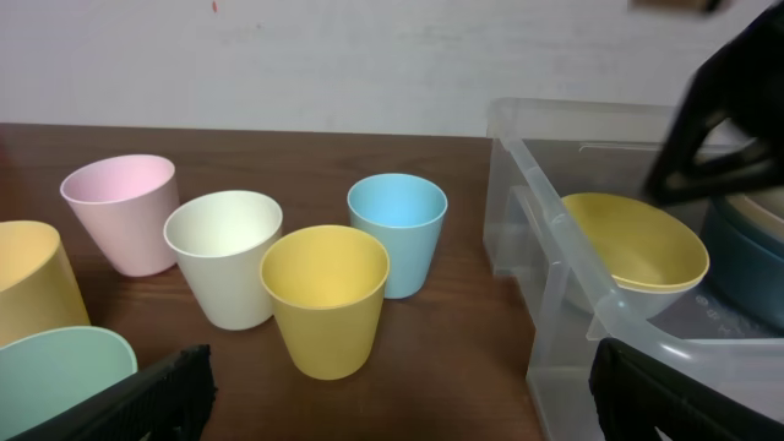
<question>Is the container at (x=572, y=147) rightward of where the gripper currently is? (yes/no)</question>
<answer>yes</answer>
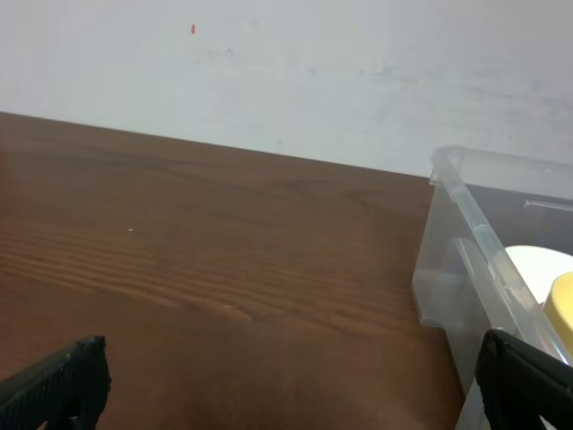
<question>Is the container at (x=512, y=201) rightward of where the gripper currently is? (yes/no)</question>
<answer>yes</answer>
